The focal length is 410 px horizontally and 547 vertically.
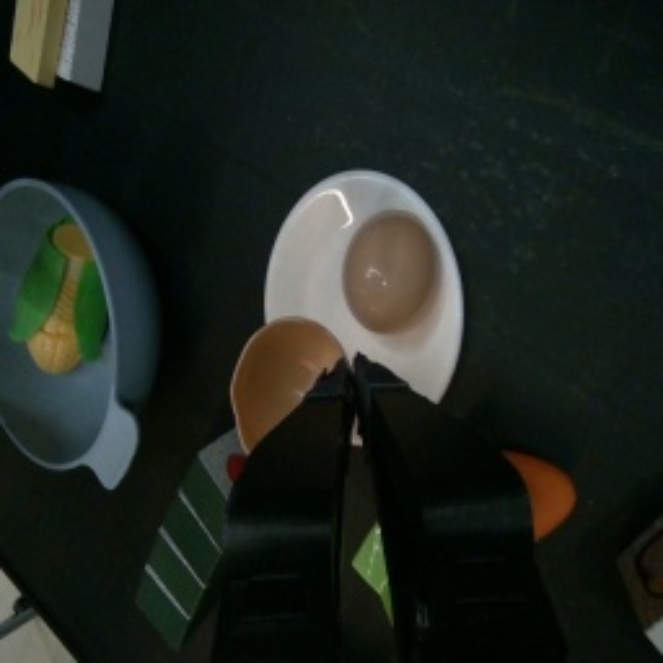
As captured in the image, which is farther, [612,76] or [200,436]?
[200,436]

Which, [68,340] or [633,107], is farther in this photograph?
[68,340]

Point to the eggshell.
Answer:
(280, 379)

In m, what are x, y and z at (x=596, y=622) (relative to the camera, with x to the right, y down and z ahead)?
(0.113, 0.095, 0.173)

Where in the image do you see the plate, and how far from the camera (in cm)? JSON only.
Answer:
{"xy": [428, 337], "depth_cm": 18.6}

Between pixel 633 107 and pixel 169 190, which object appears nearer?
pixel 633 107

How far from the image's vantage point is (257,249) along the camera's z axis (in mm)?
228

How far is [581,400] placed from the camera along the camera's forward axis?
0.552ft

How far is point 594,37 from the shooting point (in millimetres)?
157

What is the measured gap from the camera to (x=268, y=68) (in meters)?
0.213

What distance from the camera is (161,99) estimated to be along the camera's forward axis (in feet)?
0.815

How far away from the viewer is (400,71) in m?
0.185

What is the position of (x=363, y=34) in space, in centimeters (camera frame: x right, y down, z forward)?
(1.4, -10.4, 19.1)

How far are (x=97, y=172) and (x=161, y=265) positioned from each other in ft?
0.241

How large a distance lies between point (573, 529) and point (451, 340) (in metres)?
0.080

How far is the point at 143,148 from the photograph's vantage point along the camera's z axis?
25.8 cm

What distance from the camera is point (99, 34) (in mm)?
261

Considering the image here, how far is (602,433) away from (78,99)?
344 mm

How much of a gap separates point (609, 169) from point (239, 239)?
179mm
